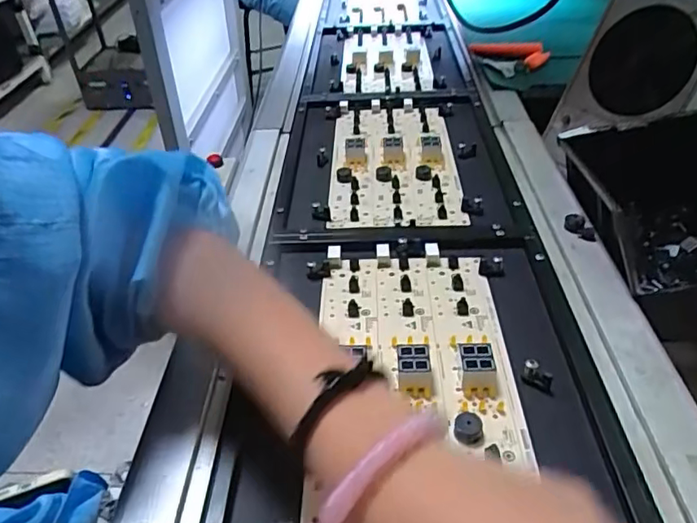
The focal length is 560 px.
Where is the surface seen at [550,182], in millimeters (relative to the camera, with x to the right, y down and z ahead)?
(198, -77, 548)

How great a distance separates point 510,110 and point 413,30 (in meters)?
0.386

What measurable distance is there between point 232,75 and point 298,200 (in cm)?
142.2

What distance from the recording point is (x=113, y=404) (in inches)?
52.04

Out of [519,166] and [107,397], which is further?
[107,397]

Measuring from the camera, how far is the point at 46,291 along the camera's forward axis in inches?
9.75

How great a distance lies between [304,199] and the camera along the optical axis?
0.533 metres

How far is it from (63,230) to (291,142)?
1.409 feet

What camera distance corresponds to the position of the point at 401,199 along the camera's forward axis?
0.544 m

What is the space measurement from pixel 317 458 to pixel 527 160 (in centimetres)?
45.8

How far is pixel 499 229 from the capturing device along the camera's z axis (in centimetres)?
48.3

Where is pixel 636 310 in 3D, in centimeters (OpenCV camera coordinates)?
(20.7, 3.5, 40.1)

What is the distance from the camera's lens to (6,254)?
0.781 feet

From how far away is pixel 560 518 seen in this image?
0.189 metres

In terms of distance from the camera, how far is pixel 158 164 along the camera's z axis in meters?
0.295

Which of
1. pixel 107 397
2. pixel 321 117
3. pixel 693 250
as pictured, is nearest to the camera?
pixel 693 250

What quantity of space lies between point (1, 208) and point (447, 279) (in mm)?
314

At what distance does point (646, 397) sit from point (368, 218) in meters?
0.275

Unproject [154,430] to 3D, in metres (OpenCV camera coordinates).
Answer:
(-0.115, 0.100, 0.330)

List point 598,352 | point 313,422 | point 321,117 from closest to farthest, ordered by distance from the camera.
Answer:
point 313,422, point 598,352, point 321,117

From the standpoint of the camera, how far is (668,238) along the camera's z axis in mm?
563

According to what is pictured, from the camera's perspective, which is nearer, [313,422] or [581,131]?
[313,422]

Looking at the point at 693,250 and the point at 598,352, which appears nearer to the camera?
the point at 598,352
